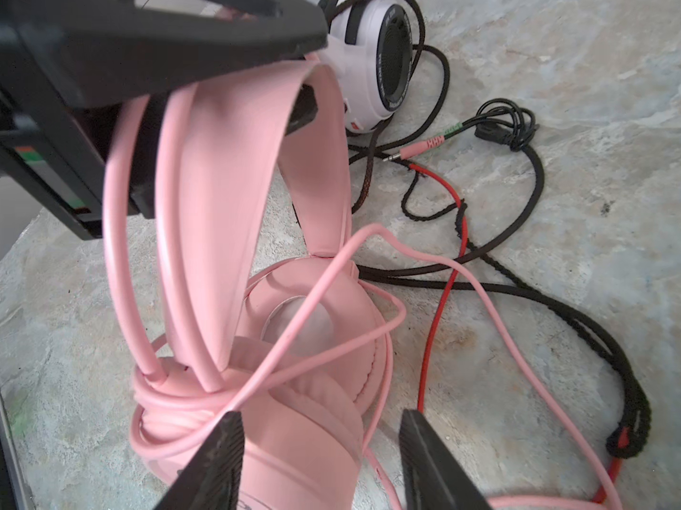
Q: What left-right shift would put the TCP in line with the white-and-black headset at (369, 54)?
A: 3.7 cm to the right
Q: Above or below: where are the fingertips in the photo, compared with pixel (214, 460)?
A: above
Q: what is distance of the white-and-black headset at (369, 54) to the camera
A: 21.8 cm
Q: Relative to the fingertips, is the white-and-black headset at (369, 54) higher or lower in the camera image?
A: higher
